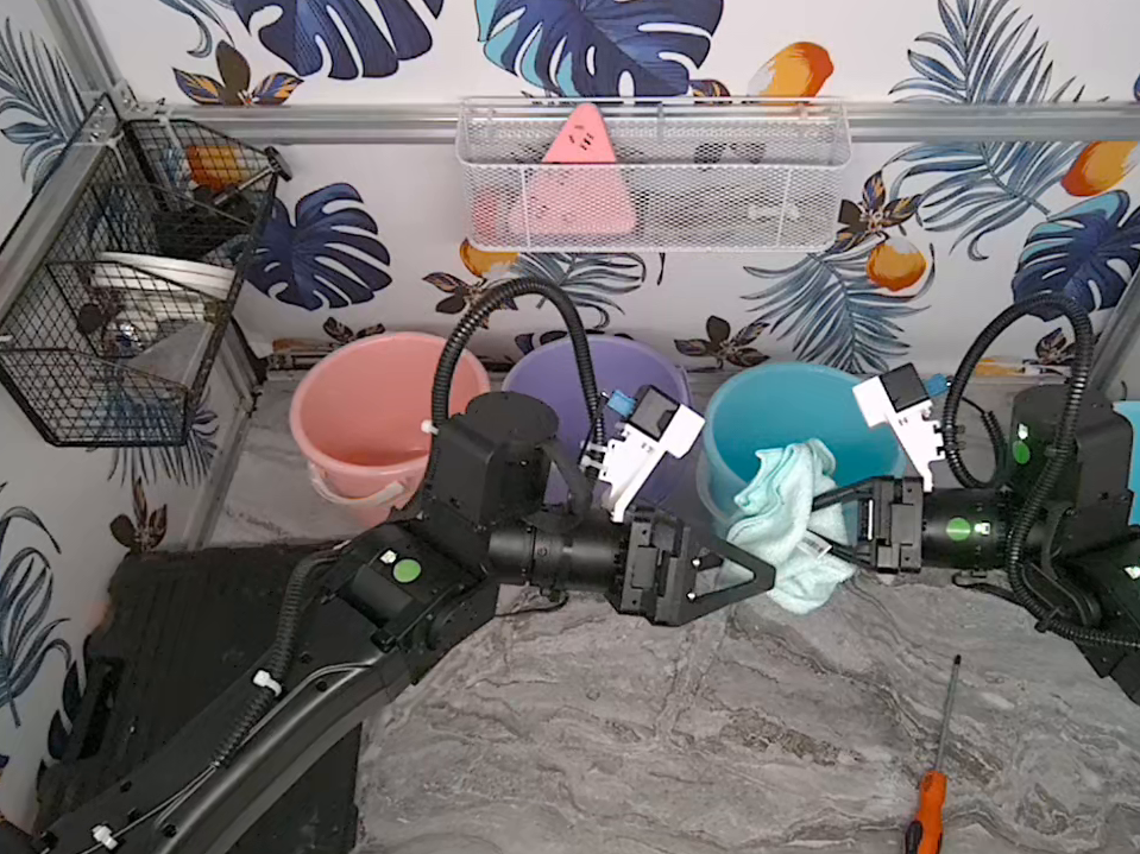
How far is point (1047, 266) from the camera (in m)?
1.130
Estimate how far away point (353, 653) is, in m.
0.475
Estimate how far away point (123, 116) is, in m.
0.931
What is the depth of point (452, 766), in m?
0.901
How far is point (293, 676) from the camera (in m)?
0.464
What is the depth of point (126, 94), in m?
0.933
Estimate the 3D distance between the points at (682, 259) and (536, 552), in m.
0.660
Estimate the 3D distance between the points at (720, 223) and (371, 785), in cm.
67.2
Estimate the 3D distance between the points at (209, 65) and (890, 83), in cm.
71.0
